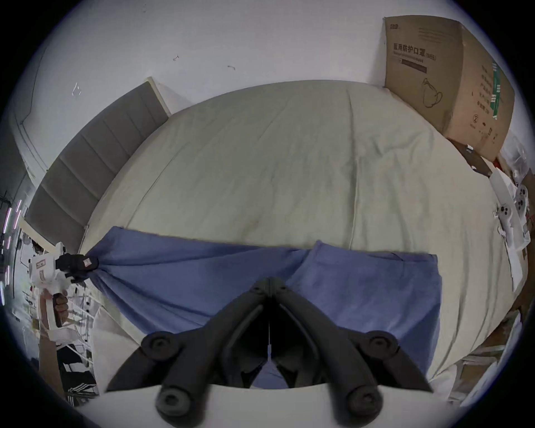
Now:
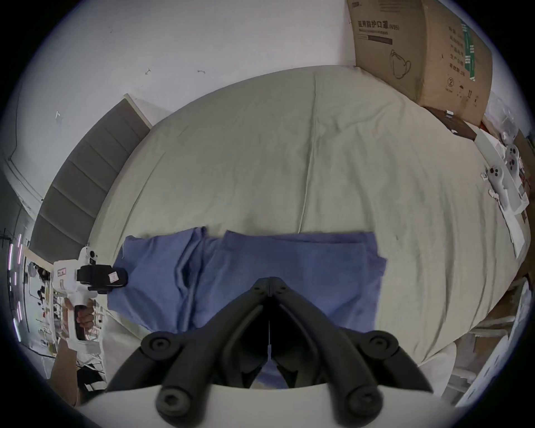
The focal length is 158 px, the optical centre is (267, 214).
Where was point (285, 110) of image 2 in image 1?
[323, 122]
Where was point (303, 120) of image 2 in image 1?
[343, 136]
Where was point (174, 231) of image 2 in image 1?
[196, 232]
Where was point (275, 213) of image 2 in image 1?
[321, 231]
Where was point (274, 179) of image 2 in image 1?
[318, 193]
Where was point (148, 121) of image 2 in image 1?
[167, 109]
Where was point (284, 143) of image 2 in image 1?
[326, 157]
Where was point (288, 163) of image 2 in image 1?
[332, 179]
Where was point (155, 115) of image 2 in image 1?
[176, 104]
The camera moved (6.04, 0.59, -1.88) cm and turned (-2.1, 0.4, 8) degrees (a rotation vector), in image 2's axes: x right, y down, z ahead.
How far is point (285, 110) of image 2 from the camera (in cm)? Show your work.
In image 1: (323, 122)
Lens distortion: too large to triangulate
Estimated depth ≈ 36.0 cm
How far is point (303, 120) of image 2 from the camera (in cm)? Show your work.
In image 1: (343, 136)
Lens distortion: too large to triangulate
Estimated depth ≈ 31.6 cm
